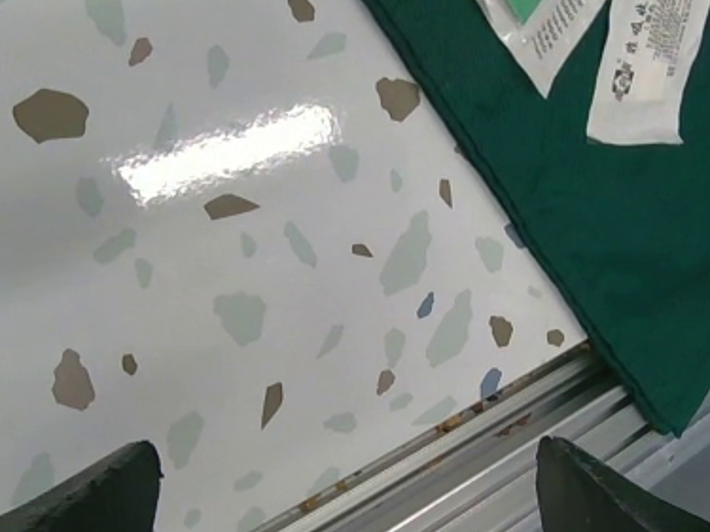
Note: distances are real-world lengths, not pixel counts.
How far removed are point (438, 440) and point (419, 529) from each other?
45 millimetres

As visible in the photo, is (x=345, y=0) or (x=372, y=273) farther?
(x=372, y=273)

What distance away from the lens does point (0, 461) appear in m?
0.224

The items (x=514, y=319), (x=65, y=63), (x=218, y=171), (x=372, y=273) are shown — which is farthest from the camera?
(x=514, y=319)

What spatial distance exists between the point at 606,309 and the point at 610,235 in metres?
0.038

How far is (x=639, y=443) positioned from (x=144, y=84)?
0.338m

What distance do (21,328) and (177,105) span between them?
80mm

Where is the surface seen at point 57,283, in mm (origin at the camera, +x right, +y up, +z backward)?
(-87, -5, -220)

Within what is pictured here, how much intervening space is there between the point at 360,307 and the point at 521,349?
0.098 m

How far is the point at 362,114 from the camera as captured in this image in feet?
0.857

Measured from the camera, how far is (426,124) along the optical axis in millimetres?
277

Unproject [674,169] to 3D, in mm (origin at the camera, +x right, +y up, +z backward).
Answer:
(157, 47, -359)

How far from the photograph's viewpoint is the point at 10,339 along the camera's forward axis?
21.7 centimetres

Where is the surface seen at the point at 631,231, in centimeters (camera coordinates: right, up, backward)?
(13.4, 1.6, -35.3)

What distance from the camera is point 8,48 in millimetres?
198

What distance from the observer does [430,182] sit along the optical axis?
0.285 m

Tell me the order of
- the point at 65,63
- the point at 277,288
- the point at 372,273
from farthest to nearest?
1. the point at 372,273
2. the point at 277,288
3. the point at 65,63

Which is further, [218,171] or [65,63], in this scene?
[218,171]

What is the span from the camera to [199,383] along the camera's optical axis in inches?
10.03

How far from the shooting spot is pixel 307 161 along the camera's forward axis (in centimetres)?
25.4

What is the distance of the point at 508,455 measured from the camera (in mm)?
358

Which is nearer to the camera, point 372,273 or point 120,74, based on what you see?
point 120,74

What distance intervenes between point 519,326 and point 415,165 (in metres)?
0.102
